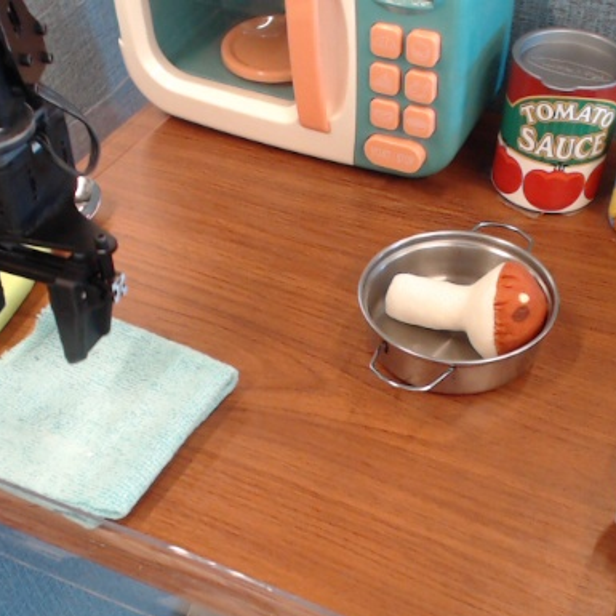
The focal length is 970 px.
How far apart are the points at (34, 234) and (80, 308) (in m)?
0.036
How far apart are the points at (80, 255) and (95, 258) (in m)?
0.006
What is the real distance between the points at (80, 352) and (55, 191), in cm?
7.2
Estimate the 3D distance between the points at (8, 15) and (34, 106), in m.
0.056
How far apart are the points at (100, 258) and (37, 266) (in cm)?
3.7
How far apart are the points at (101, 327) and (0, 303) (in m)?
0.058
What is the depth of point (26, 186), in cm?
39.8
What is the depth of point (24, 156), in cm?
39.1
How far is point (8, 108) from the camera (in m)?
0.372
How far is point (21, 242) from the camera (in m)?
0.405
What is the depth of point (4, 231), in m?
0.403
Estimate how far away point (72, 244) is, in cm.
40.4
